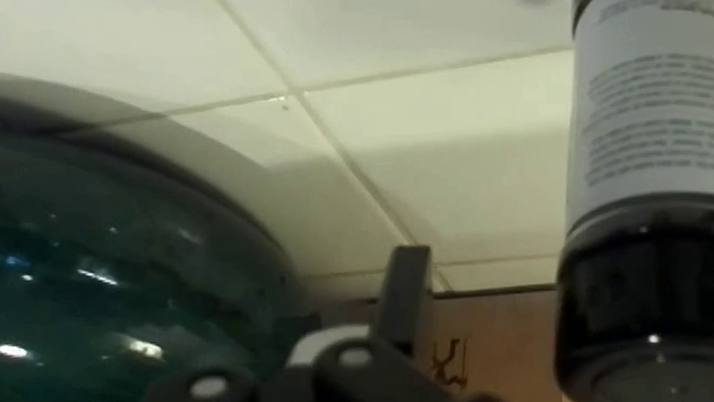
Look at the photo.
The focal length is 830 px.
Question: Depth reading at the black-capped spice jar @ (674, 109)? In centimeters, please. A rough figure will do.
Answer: around 15 cm

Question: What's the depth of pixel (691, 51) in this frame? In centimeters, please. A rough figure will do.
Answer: around 16 cm

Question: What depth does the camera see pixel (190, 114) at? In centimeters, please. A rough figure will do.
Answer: around 29 cm

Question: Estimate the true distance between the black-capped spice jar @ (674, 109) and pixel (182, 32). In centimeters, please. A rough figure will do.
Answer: around 15 cm

